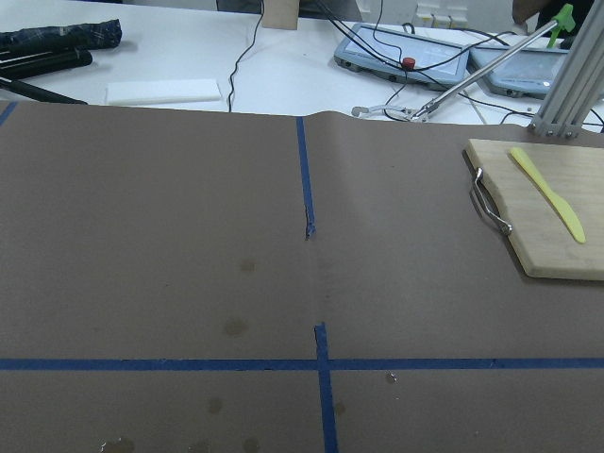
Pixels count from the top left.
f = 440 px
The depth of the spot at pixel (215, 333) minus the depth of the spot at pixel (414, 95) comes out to -22.3 inches.
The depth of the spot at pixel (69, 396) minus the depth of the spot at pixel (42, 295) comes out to -2.4 inches.
